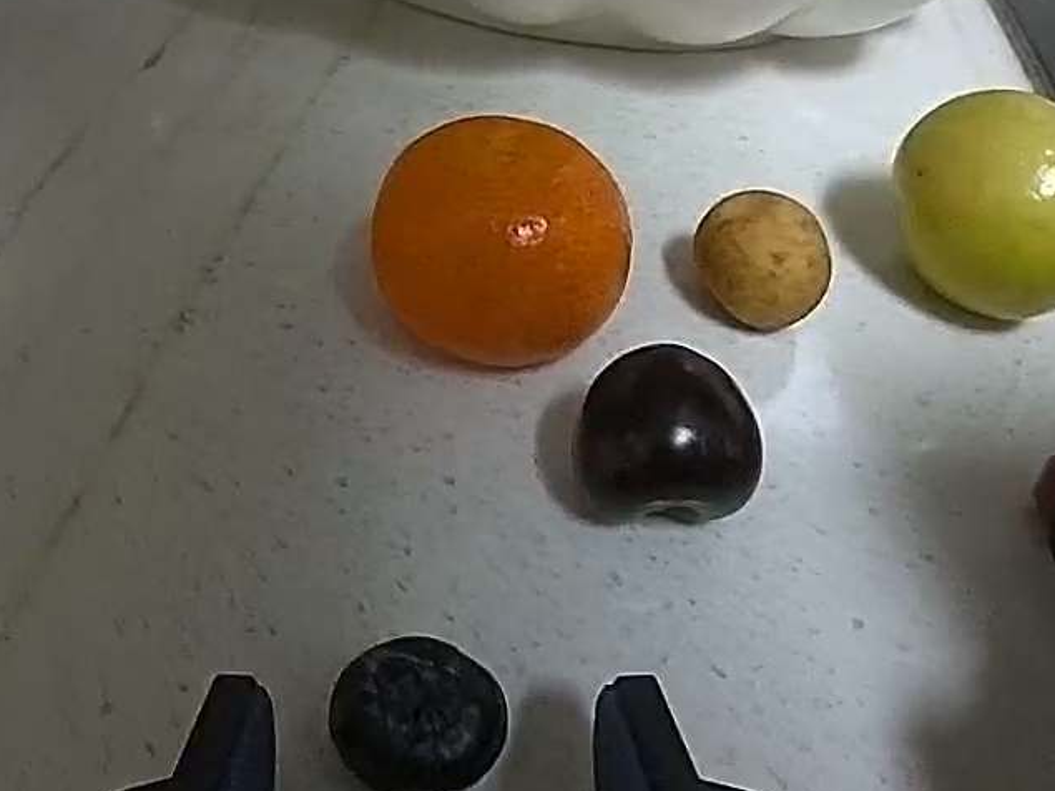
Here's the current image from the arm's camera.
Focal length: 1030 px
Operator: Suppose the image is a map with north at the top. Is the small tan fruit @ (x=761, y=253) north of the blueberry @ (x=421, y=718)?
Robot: yes
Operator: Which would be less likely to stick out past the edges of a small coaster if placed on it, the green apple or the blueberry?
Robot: the blueberry
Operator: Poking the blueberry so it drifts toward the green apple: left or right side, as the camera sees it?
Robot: left
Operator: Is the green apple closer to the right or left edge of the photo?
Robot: right
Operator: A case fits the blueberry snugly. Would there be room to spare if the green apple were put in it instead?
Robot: no
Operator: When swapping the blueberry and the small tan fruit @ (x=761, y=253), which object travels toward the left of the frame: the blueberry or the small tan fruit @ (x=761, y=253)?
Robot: the small tan fruit
